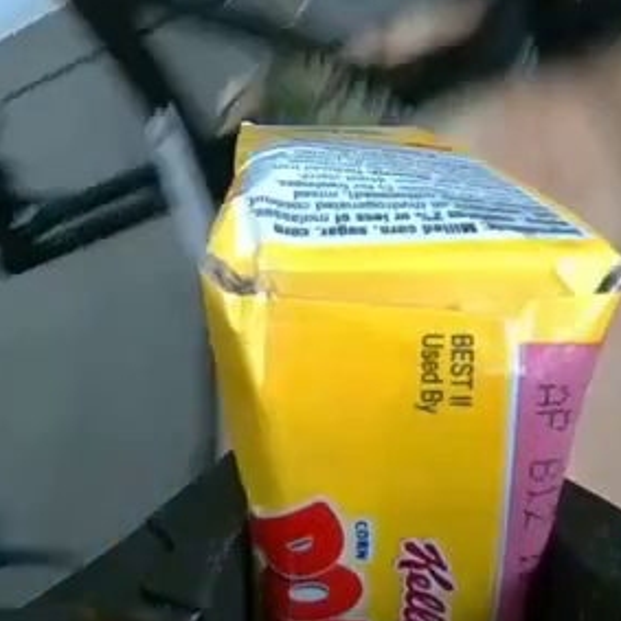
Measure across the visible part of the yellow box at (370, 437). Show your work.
Real span ≈ 3.4 cm
Opposite edges: (224, 398), (561, 488)
Span in the image = √((561 − 224)² + (488 − 398)²) = 349 px
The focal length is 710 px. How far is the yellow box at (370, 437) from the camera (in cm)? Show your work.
Depth = focal length × real span / span in the image = 710 × 3.4 / 349 = 6.9 cm
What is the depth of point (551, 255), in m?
0.065
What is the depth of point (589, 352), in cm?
6.5
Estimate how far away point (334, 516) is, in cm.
7.0
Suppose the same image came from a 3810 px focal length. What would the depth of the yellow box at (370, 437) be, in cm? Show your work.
Depth = focal length × real span / span in the image = 3810 × 3.4 / 349 = 37.1 cm
